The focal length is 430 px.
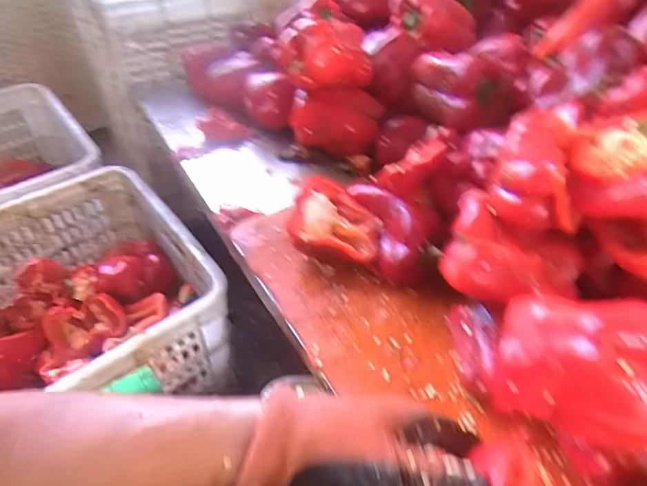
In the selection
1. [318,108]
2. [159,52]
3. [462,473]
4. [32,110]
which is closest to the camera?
[462,473]

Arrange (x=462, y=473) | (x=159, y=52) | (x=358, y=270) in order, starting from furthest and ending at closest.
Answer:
(x=159, y=52) > (x=358, y=270) > (x=462, y=473)

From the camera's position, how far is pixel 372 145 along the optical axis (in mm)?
585

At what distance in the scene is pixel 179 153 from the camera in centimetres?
62.9

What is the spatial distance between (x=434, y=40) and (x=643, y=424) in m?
0.55

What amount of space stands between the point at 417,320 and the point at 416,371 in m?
0.05

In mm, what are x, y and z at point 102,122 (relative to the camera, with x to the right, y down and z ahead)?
(-739, -403, 1452)

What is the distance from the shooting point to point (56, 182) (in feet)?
2.58

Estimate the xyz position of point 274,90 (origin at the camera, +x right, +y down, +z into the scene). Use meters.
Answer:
(-0.076, -0.237, 0.677)

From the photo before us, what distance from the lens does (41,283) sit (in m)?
0.68

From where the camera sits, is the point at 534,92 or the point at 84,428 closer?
the point at 84,428

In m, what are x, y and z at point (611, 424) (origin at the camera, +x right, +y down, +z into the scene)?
(0.162, 0.102, 0.244)

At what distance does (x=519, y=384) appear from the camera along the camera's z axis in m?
0.28

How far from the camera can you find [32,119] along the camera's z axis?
1122 mm

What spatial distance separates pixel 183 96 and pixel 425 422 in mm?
757

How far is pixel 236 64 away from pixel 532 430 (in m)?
0.71

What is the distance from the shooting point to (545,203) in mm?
315

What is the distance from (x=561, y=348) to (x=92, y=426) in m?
0.28

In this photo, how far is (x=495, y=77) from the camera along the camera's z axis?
48.4cm

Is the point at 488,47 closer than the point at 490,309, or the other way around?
the point at 490,309

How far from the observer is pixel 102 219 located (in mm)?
824

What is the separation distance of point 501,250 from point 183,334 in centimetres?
41.0

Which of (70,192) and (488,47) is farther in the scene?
(70,192)
